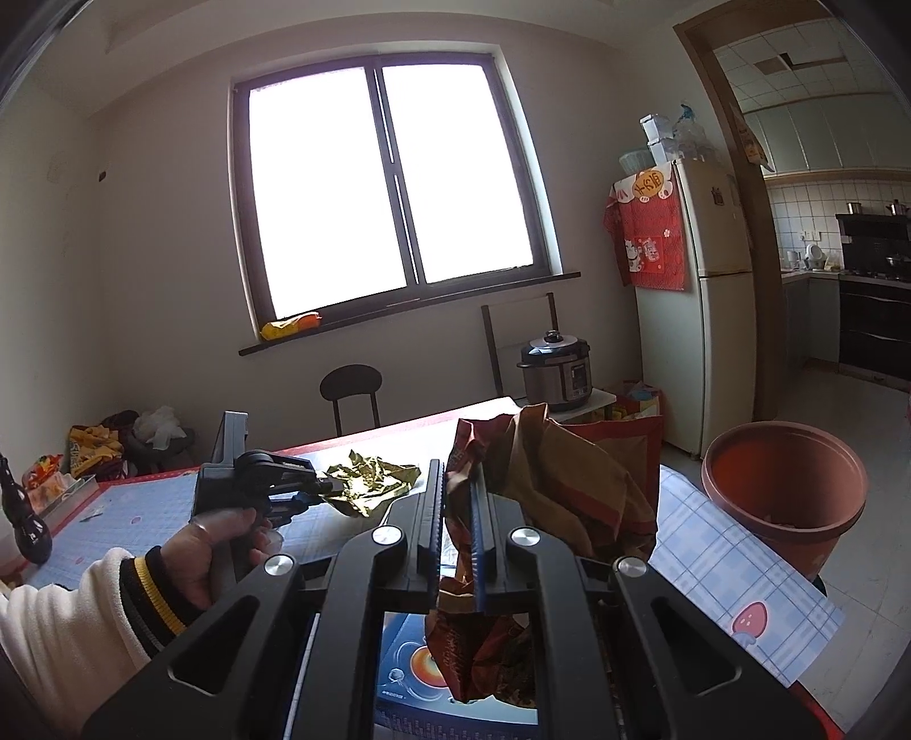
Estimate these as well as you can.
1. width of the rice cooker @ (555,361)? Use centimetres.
25.8 centimetres
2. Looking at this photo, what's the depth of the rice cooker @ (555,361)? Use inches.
48.3 inches
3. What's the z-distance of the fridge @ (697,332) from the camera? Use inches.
47.8 inches
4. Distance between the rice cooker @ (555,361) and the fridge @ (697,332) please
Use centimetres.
68.1 centimetres
